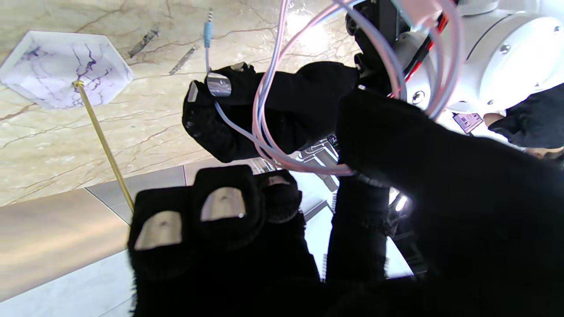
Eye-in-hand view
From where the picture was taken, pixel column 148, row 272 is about 2.6 inches away.
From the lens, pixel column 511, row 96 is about 7.9 inches away.
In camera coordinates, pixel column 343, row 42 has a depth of 18.3 inches.
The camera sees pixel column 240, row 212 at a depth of 2.9 inches.
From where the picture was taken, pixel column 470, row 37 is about 7.6 inches away.
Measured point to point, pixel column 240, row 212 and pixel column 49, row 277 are 19.9 inches apart.
